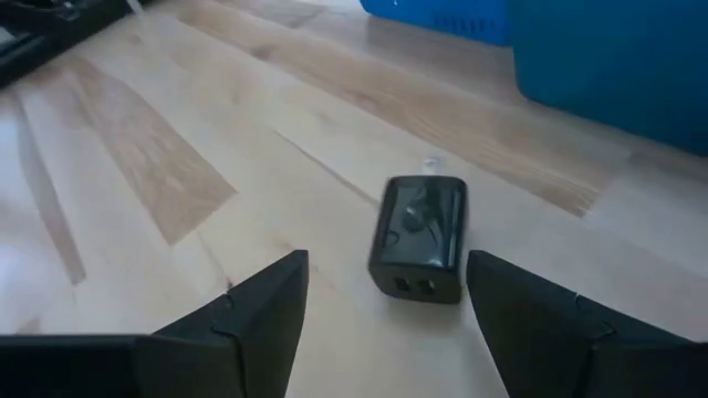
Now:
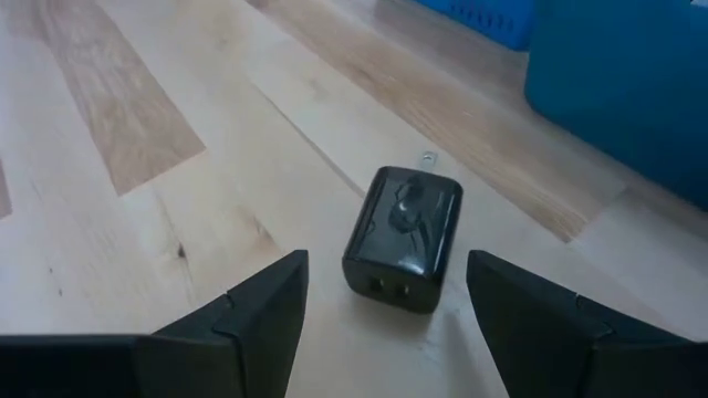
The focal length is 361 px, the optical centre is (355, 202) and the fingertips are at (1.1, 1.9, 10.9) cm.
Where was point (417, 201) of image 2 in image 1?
[423, 202]
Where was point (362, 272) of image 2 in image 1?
[387, 275]
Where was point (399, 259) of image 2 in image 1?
[418, 256]
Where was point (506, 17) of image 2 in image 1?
[486, 18]
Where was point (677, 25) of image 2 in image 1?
out of view
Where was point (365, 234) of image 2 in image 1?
[385, 241]
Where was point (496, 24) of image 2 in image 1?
[478, 28]
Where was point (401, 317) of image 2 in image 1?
[431, 311]
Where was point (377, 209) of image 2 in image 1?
[393, 216]
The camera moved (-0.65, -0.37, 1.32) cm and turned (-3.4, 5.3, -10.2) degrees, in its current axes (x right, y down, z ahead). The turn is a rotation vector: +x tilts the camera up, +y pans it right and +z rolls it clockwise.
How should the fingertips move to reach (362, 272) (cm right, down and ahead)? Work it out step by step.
In image 1: (387, 275)
Lens distortion: small
Corrected for the turn = (387, 275) rotated by (3.4, -5.3, 10.2) degrees = (342, 254)
Parallax in x = 342 - 362 = -20 px
Pixels from centre = 342 - 355 = -13 px
Depth = (focal length * move right - pixels from centre * move ahead) / parallax = (361 * (-0.65) - (-13) * 1.32) / (-20) = (-234.65 - (-17.16)) / (-20) = -217.49 / (-20) = 10.9 cm
Right of the camera = (x - centre x) * depth / focal length = (362 - 355) * 10.9 / 361 = 0.2 cm
Down from the camera = (y - centre y) * depth / focal length = (272 - 202) * 10.9 / 361 = 2.1 cm
From the fingertips = (right, down, depth) - fingertips = (0.2, 2.1, 10.9) - (1.1, 1.9, 10.9) = (-0.9, 0.2, 0.0) cm
Is that point where the fingertips would close? yes
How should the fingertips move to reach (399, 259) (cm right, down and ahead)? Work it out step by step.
In image 1: (418, 256)
Lens distortion: small
Corrected for the turn = (418, 256) rotated by (3.4, -5.3, 10.2) degrees = (375, 241)
Parallax in x = 375 - 399 = -24 px
Pixels from centre = 375 - 355 = 20 px
Depth = (focal length * move right - pixels from centre * move ahead) / parallax = (361 * (-0.65) - 20 * 1.32) / (-24) = (-234.65 - 26.4) / (-24) = -261.05 / (-24) = 10.9 cm
Right of the camera = (x - centre x) * depth / focal length = (399 - 355) * 10.9 / 361 = 1.3 cm
Down from the camera = (y - centre y) * depth / focal length = (259 - 202) * 10.9 / 361 = 1.7 cm
From the fingertips = (right, down, depth) - fingertips = (1.3, 1.7, 10.9) - (1.1, 1.9, 10.9) = (0.2, -0.2, 0.0) cm
Is that point where the fingertips would close? yes
